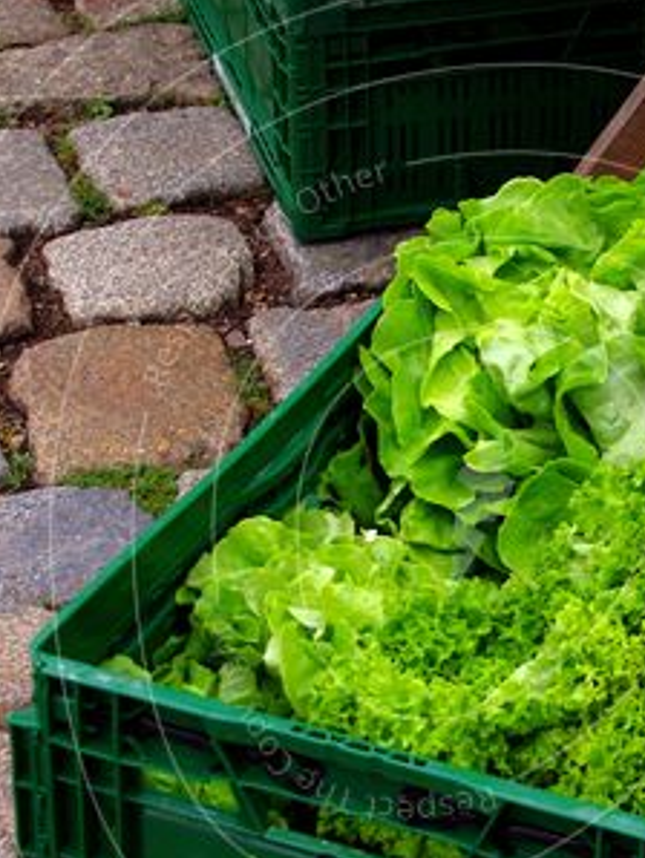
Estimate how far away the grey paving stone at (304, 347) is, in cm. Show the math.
Endpoints: (363, 304), (271, 400)
True size: about 21.1 cm
Apparent size = sqrt((363 - 271)^2 + (400 - 304)^2) = 133 px
Focal length: about 3090 px
Distance from the camera = focal length * true size / apparent size = 3090 * 21.1 / 133 = 490.2 cm
